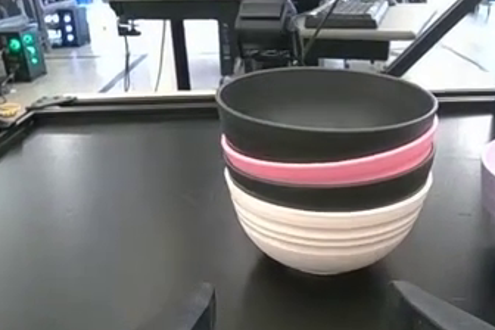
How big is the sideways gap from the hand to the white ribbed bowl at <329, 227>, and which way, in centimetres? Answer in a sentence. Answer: Lining my fingers up with the white ribbed bowl at <329, 227> takes a sideways move of 3.2 cm right.
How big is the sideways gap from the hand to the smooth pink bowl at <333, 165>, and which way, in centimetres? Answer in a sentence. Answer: Lining my fingers up with the smooth pink bowl at <333, 165> takes a sideways move of 3.2 cm right.
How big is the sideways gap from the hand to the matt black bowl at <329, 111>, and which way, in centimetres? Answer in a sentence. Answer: Lining my fingers up with the matt black bowl at <329, 111> takes a sideways move of 4.6 cm right.
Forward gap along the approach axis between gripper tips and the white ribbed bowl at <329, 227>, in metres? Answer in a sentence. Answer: For the fingertips to be even with the white ribbed bowl at <329, 227>, the arm must advance 0.180 m.
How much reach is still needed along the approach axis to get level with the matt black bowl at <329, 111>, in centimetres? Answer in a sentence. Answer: For the fingertips to be even with the matt black bowl at <329, 111>, the arm must advance 30.9 cm.
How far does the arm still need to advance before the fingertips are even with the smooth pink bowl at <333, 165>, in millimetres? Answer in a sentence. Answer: The forward distance from the fingertips along the approach axis to the smooth pink bowl at <333, 165> is 175 mm.
